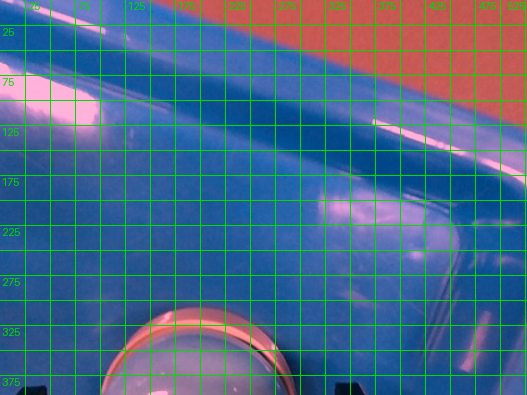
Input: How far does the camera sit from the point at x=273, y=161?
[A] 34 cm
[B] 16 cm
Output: [B] 16 cm
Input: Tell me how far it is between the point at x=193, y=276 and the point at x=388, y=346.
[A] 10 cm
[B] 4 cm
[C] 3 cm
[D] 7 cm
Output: [D] 7 cm
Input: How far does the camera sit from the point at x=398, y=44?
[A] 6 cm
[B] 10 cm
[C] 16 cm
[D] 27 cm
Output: [C] 16 cm
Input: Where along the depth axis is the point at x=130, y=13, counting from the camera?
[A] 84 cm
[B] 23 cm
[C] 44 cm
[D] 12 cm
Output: [D] 12 cm
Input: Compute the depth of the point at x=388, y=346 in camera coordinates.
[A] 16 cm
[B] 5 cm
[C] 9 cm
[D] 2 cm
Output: [A] 16 cm
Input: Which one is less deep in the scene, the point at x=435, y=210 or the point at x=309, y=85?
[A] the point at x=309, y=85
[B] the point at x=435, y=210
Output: [A] the point at x=309, y=85
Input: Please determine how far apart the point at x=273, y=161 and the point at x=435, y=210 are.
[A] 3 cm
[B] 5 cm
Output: [B] 5 cm
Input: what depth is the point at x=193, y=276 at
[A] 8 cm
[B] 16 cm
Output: [B] 16 cm
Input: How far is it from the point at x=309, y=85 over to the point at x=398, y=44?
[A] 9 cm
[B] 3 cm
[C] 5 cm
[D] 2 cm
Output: [C] 5 cm
